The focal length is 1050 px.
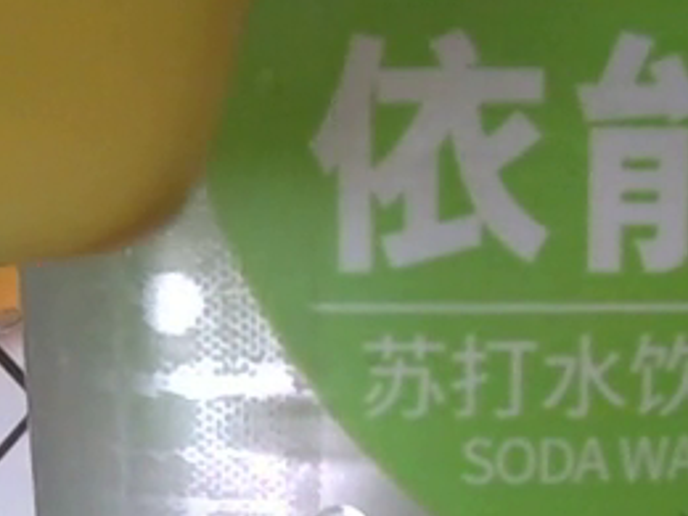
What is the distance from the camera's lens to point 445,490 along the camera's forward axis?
0.056 meters

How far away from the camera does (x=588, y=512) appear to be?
0.055 m

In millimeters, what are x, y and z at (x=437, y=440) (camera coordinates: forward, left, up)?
(56, -5, -10)

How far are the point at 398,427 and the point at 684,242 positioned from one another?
0.060 ft

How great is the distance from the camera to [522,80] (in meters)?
0.056

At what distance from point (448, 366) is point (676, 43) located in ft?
0.068

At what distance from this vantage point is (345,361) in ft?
0.185

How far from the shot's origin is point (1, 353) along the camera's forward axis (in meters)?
0.343

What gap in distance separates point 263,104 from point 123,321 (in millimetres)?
14

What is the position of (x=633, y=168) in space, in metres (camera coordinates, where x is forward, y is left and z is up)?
(0.055, -0.015, 0.005)

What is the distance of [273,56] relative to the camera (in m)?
0.057

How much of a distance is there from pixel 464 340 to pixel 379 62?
15 millimetres

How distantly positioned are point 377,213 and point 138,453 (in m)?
0.019

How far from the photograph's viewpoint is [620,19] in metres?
0.055

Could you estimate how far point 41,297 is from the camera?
0.210 feet

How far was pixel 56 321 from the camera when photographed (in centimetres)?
6.3

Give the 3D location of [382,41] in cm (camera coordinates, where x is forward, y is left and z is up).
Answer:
(5.6, -0.2, 1.1)
